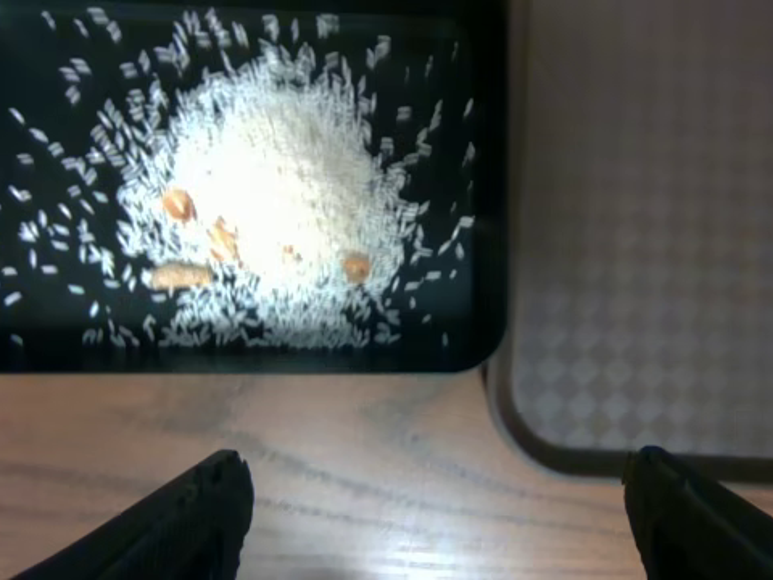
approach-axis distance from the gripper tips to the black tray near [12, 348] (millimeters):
135
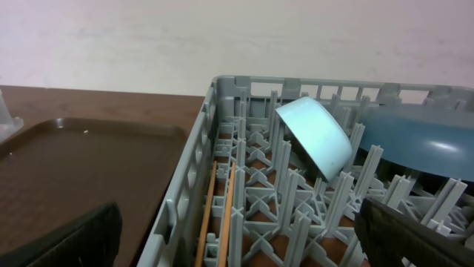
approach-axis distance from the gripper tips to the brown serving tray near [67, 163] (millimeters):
246
